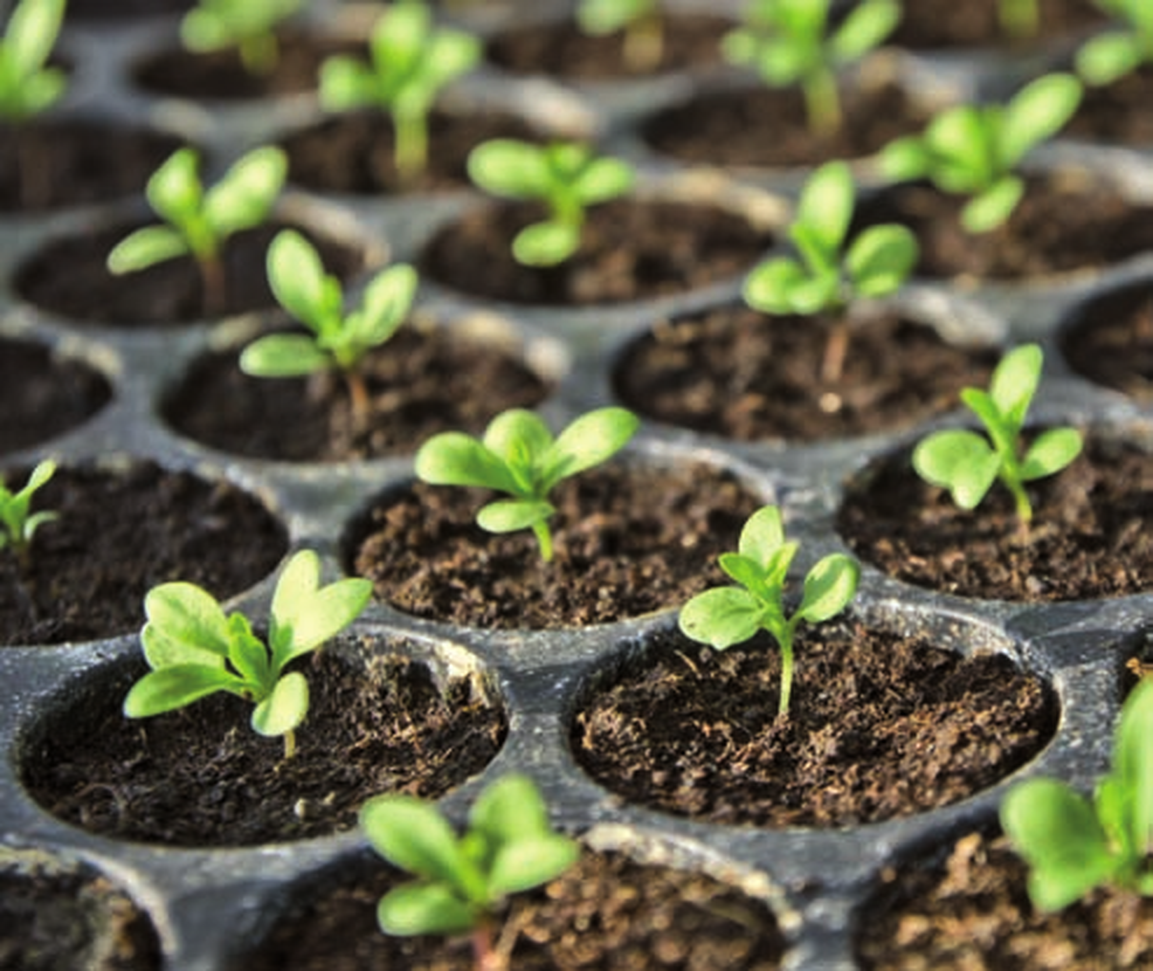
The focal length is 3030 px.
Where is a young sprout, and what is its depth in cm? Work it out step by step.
Location: (239, 651)
Edge pixels: (125, 698), (368, 600)
Span in the image = √((368 - 125)² + (698 - 600)²) = 262 px
Actual span ≈ 2.2 cm
Depth = focal length · actual span / span in the image = 3030 · 2.2 / 262 = 25.4 cm
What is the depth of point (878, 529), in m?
0.286
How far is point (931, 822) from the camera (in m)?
0.243
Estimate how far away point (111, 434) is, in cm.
31.4
